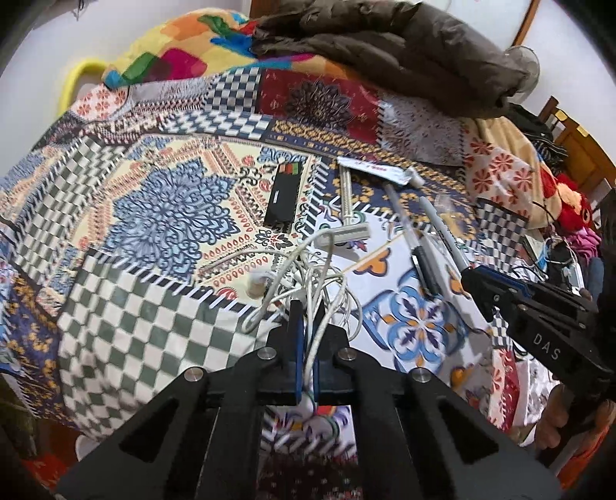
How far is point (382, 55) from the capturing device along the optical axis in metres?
0.26

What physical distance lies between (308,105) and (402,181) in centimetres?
21.2

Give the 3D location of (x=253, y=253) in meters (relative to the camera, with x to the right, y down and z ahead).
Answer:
(-0.041, 0.004, 0.176)

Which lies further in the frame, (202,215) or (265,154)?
(265,154)

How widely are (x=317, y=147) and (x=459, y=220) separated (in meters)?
0.19

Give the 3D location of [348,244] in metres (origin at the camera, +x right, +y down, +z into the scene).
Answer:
(0.033, -0.003, 0.194)

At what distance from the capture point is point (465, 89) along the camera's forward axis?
228mm

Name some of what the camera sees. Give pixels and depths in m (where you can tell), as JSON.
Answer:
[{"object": "bed", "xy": [127, 339], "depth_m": 0.122}, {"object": "tangled white cable", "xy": [312, 277]}]

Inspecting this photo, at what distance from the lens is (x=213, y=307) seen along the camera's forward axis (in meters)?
0.15

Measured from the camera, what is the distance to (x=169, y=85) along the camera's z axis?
1.117ft

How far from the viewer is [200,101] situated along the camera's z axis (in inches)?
13.11

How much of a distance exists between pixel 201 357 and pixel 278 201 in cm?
13.7

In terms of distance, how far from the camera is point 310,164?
236mm

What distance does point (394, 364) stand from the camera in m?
0.15

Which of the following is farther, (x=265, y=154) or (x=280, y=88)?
(x=280, y=88)

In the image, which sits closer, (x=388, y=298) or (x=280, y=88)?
(x=388, y=298)

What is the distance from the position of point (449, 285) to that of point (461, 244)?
0.201 ft

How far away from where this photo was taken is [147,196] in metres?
0.18
